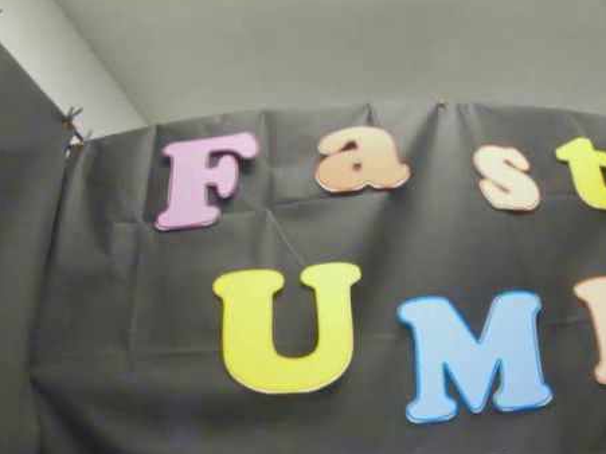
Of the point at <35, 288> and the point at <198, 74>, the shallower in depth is the point at <35, 288>.
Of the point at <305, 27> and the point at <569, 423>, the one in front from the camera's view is the point at <569, 423>.
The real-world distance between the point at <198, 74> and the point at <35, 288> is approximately 214 centimeters.
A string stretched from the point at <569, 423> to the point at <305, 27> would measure 251 centimeters.
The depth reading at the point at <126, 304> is 100 centimeters.
